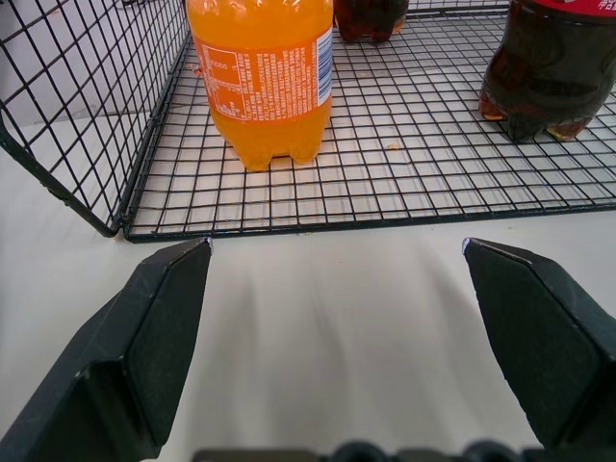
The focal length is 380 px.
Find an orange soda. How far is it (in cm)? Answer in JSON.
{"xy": [264, 50], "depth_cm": 15.5}
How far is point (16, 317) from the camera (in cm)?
14.7
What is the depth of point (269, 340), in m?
0.137
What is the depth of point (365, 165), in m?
0.206
